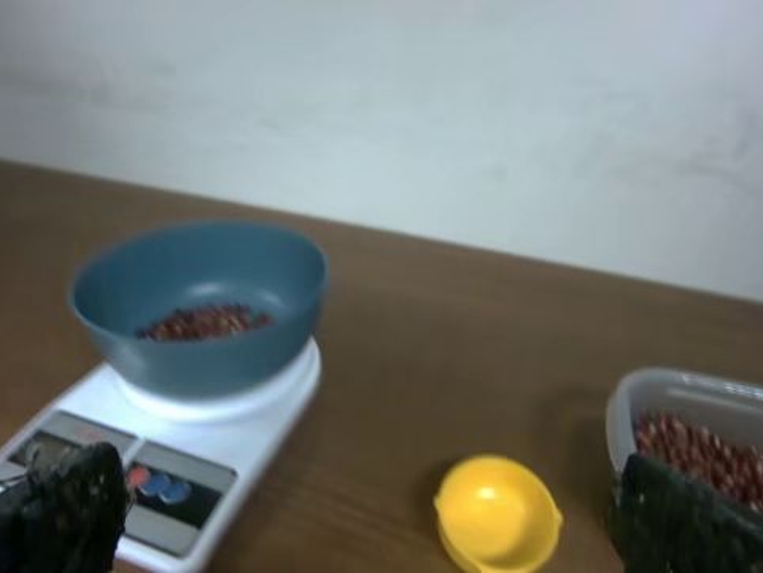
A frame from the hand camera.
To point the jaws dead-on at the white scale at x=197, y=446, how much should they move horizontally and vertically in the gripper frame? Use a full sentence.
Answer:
The gripper should go 0.113 m to the left and 0.154 m down.
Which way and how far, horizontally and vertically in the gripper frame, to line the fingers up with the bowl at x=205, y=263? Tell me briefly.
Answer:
Go 0.141 m to the left and 0.088 m down.
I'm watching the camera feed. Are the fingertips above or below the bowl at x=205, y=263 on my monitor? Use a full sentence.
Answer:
The fingertips appear below the bowl at x=205, y=263 in the photo.
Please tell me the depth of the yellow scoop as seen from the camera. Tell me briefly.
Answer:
Around 0.307 m.
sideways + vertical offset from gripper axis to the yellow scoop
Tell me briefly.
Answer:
I'd say 0.074 m to the right and 0.184 m down.
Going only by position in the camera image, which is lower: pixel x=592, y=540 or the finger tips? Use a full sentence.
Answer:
Pixel x=592, y=540 is lower in the camera image.
